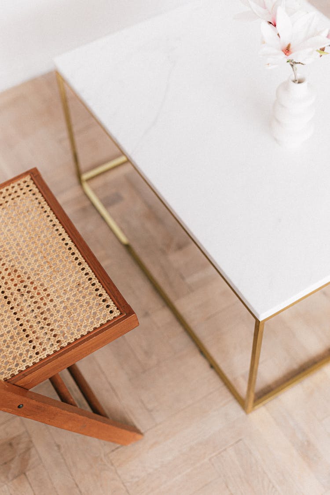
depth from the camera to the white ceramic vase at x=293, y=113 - 57 in.
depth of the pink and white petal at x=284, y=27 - 53 in.
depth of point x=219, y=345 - 67 in.
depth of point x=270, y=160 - 59 in.
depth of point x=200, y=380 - 65 in.
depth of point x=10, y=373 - 52 in.
